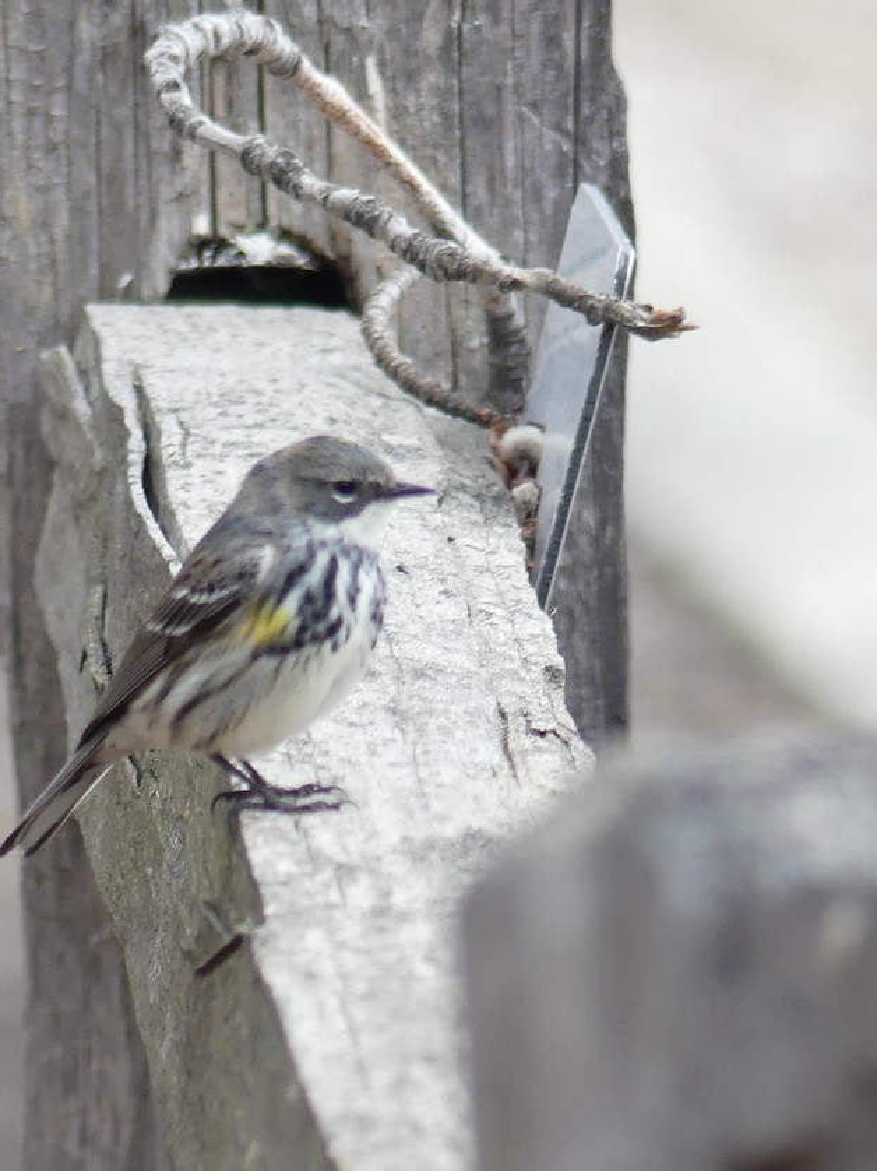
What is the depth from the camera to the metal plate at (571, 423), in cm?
740.0
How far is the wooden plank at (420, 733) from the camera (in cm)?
731.0
